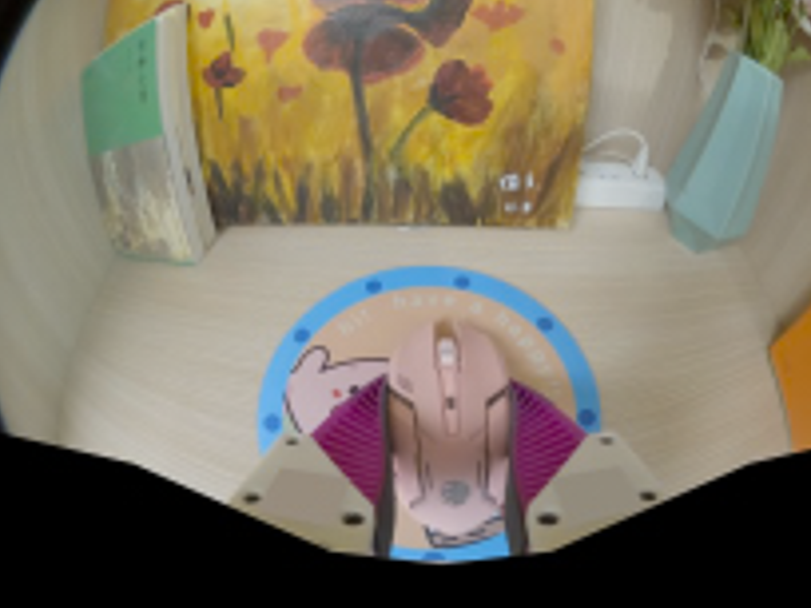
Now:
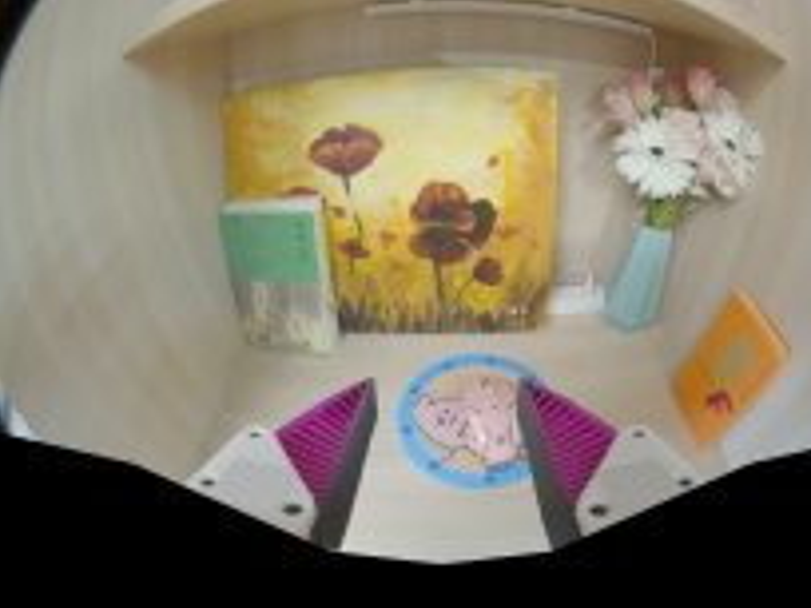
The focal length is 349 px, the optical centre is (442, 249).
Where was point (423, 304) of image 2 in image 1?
[335, 163]
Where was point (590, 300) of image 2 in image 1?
[644, 187]
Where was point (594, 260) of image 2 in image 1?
[646, 127]
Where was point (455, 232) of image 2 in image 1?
[391, 13]
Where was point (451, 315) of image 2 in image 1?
[388, 187]
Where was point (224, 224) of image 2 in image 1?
[84, 83]
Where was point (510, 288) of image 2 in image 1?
[506, 131]
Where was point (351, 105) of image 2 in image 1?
out of view
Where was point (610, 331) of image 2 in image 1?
[677, 245]
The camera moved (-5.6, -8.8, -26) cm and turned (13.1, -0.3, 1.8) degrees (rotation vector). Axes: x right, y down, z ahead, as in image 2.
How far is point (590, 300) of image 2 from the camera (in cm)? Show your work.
Same point in image 1: (644, 187)
Lens distortion: too large to triangulate
Depth by eye ~ 57.5 cm
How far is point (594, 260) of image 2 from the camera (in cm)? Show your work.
Same point in image 1: (646, 127)
Lens distortion: too large to triangulate
Depth by eye ~ 60.8 cm
